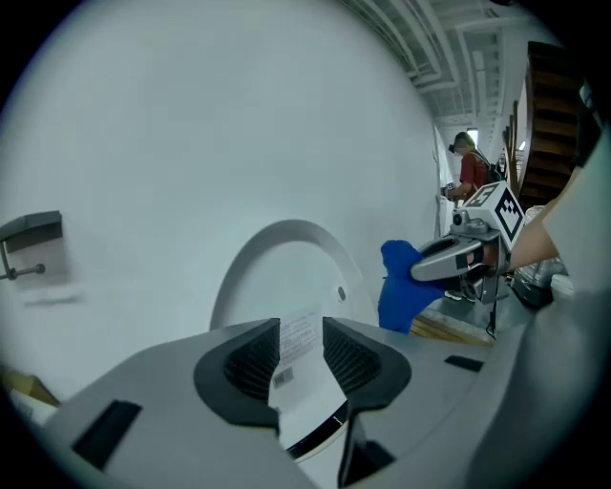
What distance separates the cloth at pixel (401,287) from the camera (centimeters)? Roughly 17.5 centimeters
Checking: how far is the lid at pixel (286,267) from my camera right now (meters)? Roughly 0.277 meters
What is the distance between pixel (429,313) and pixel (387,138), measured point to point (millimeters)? Roughly 1377 millimeters
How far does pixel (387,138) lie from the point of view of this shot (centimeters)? Roughly 55.1 centimeters
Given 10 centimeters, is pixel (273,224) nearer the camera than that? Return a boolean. False
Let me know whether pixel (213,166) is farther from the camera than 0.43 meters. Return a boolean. False
